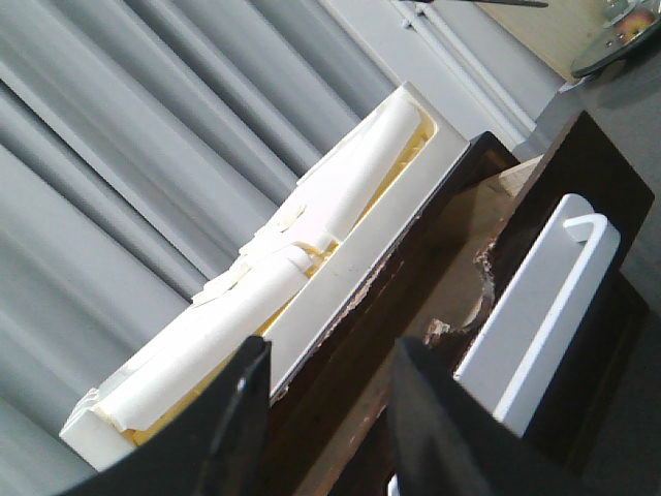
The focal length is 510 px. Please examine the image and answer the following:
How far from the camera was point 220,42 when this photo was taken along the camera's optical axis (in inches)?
39.42

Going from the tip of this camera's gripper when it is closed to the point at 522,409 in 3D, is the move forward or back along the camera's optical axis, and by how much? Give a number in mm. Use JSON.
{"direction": "forward", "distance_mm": 103}

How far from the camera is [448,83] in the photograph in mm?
1117

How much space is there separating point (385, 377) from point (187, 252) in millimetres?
510

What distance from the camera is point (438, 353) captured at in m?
0.245

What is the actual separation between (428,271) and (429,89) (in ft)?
2.381

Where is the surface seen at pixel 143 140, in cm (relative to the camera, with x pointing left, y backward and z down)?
(31.0, -84.5, -14.4)

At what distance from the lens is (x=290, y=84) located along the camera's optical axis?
1033 mm

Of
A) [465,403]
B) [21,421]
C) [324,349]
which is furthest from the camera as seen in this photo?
[21,421]

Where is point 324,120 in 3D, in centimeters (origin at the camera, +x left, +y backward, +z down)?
(1.3, -104.8, -22.0)

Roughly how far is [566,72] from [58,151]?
3.314ft

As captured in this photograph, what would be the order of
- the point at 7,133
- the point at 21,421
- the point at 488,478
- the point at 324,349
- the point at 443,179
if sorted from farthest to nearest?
the point at 7,133 → the point at 21,421 → the point at 443,179 → the point at 324,349 → the point at 488,478

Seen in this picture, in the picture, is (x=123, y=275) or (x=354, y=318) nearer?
(x=354, y=318)

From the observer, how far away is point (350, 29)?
107.7 centimetres

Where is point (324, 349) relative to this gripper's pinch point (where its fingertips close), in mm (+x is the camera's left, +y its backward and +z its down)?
(3, -190, 41)

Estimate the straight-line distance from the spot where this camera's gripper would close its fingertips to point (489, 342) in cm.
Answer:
15.8

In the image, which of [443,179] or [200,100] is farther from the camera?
[200,100]

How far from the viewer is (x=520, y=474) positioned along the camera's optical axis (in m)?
0.065

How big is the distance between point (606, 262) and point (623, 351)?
0.601 ft

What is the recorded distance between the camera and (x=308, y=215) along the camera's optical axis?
375 mm

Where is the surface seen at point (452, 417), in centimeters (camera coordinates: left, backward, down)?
(-1.9, -7.9, 2.9)

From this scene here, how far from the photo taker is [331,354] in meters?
0.307

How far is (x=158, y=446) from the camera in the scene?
6.9cm

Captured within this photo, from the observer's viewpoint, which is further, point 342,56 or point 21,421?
point 342,56

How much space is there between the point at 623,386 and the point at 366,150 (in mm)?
263

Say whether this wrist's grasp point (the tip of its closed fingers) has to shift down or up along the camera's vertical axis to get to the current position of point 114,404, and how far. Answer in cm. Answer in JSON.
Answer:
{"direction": "down", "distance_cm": 6.0}

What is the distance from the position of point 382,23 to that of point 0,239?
0.817 metres
